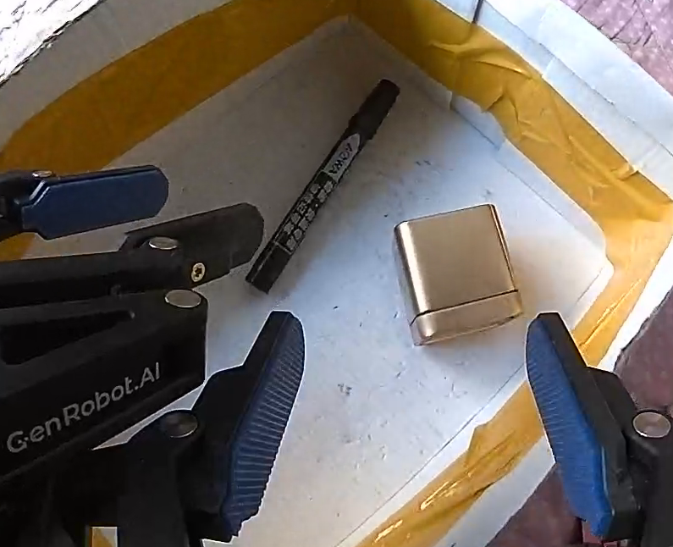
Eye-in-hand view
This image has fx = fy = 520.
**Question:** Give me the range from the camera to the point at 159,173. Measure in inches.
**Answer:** 7.0 inches.

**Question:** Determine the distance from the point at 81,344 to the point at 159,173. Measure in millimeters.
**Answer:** 113 millimeters.

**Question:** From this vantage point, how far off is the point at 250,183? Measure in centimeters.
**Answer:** 28.2 centimeters.

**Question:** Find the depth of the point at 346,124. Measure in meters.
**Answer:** 0.285 meters.

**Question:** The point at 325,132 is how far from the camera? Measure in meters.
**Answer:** 0.285 meters.

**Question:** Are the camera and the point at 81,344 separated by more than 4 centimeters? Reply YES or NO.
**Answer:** YES.

